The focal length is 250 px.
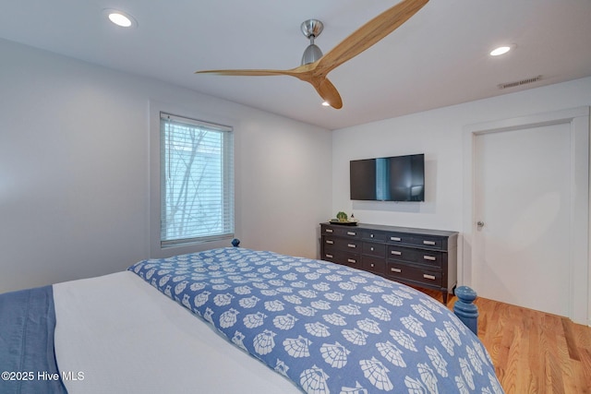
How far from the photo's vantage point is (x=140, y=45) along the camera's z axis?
74.7 inches

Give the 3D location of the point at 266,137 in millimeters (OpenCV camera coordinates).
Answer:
(-406, -825, 3428)

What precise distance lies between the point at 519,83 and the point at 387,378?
3.25 metres

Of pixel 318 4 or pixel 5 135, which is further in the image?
pixel 5 135

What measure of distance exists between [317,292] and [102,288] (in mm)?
1303

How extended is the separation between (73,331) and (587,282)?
4.09m

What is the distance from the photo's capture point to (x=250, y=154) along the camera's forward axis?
10.6 ft

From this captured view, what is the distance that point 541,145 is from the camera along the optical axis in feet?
9.07

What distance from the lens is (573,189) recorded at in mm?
2523

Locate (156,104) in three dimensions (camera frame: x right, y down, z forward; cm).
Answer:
(-140, -93, 247)

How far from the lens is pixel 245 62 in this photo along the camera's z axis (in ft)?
6.95

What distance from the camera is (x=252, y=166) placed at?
326cm

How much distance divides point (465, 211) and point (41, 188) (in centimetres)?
433

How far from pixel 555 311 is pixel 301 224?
3.11 meters

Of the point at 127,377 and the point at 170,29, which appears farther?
the point at 170,29

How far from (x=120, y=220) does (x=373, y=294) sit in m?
2.31

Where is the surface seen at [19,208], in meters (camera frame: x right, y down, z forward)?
(-2.08, 0.09, 1.85)

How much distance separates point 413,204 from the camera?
3.56 meters

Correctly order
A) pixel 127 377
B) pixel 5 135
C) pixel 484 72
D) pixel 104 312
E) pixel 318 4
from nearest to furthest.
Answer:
pixel 127 377, pixel 104 312, pixel 318 4, pixel 5 135, pixel 484 72

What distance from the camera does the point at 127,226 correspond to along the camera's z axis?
2.34 metres

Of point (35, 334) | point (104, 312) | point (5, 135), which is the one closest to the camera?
point (35, 334)

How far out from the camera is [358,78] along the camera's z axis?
7.97 ft

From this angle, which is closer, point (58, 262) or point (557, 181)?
point (58, 262)
